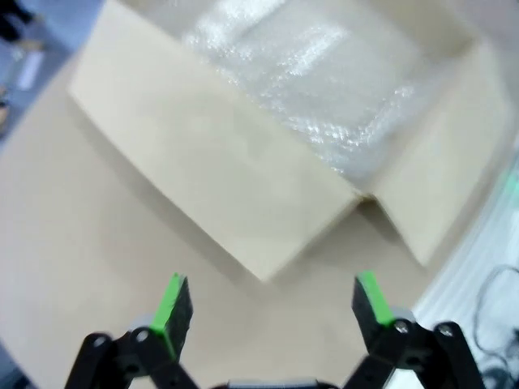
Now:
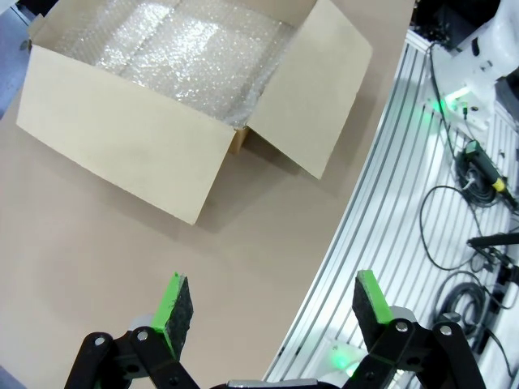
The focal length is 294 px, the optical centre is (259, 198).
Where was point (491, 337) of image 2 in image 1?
out of view
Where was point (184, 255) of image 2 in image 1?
[243, 305]
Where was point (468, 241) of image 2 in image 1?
[513, 328]
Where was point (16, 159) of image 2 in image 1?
[64, 130]
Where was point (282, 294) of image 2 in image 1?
[335, 367]
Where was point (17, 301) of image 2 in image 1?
[36, 290]
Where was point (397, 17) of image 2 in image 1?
out of view
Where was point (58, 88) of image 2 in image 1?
[129, 64]
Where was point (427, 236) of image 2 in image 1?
[481, 316]
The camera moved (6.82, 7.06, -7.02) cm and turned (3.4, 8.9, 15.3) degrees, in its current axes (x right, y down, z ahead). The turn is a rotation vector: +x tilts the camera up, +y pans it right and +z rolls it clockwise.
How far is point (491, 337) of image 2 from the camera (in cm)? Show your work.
In image 1: out of view, so can't triangulate
Estimated depth ≈ 52.6 cm
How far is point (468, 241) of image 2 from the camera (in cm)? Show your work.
In image 1: (513, 328)
Lens distortion: too large to triangulate
Estimated depth ≈ 57.1 cm
